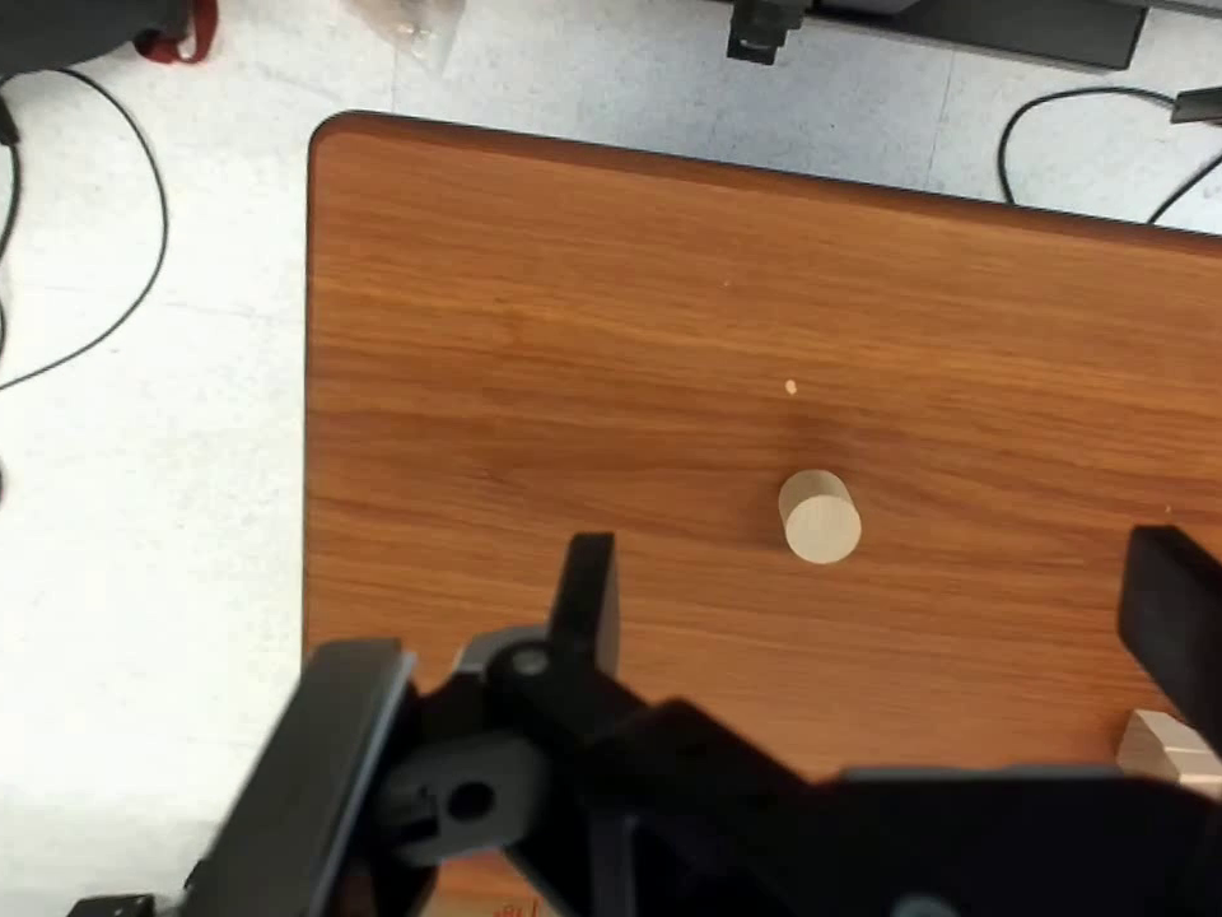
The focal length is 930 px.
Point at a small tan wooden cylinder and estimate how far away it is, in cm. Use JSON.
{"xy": [824, 524], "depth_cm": 35.9}
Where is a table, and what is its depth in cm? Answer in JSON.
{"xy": [616, 317], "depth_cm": 37.4}
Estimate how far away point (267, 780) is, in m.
0.09
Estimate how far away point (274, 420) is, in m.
1.24
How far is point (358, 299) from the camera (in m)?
0.37
